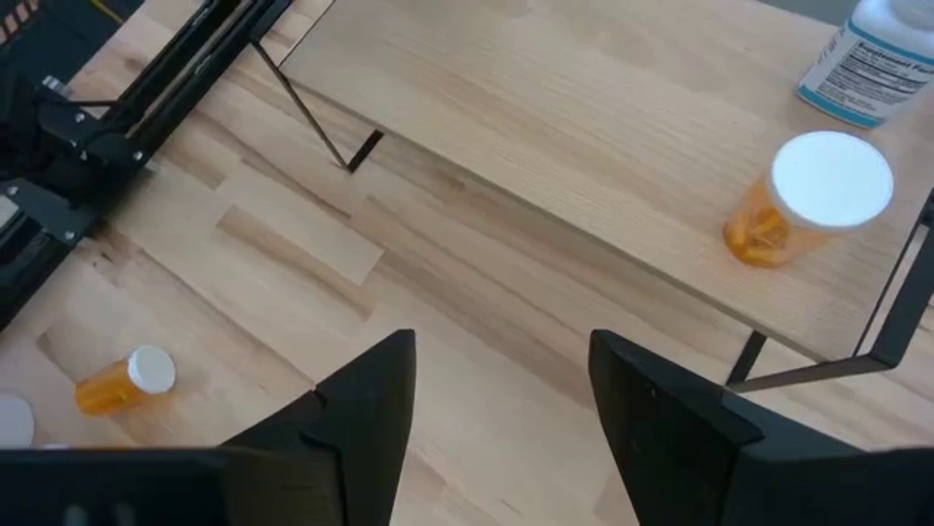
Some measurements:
Prompt: Work out whether, in its camera frame, the gripper shifts up or down to point straight at the white bottle.
Response: up

Prompt: Say how the jaws should travel, in their own frame, to arrive at the round white cap at pixel (151, 360). (Unit: m) Count right and down and forward as positive.
Response: -0.294, +0.175, +0.274

Prompt: Would the gripper have to move left or right to meet the white bottle?
Response: right

